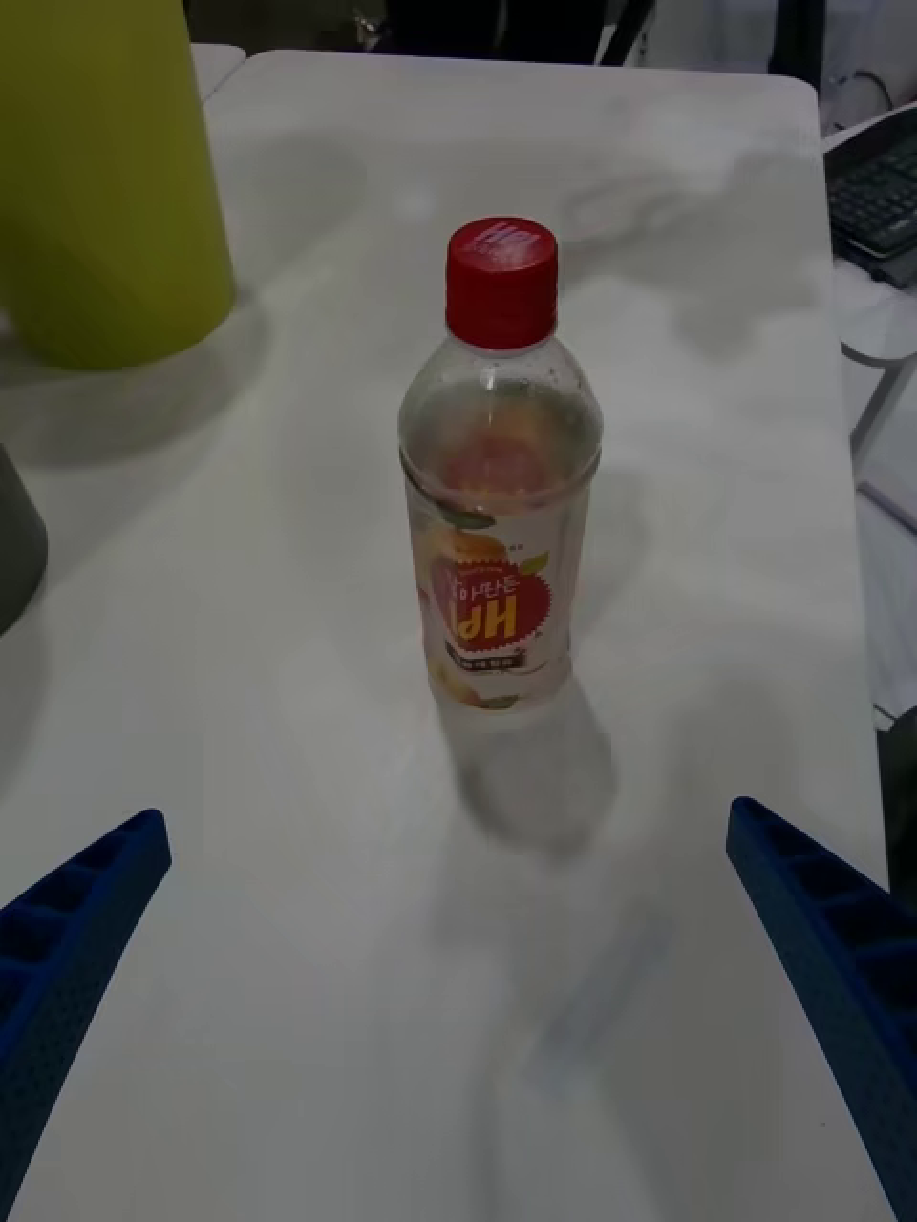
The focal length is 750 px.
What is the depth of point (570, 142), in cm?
68.0
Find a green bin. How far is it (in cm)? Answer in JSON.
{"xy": [106, 182], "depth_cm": 41.7}
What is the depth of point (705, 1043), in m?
0.271
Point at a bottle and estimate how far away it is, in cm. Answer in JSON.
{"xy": [499, 480], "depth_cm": 22.9}
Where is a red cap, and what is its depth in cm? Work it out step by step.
Position in the image: (499, 281)
Endpoints: (501, 218), (501, 350)
Size in pixels = 350 - 218 = 132 px
True size ≈ 3.5 cm
Distance = focal length × true size / size in pixels = 750 × 3.5 / 132 = 19.9 cm
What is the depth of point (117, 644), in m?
0.378
